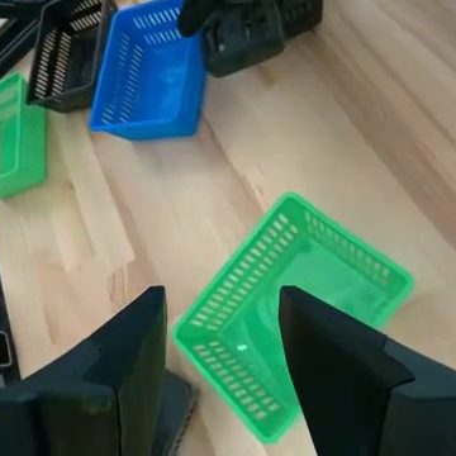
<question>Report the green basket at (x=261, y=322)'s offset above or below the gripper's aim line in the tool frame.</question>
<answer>147 millimetres down</answer>
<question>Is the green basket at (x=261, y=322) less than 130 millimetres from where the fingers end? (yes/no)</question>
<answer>no</answer>
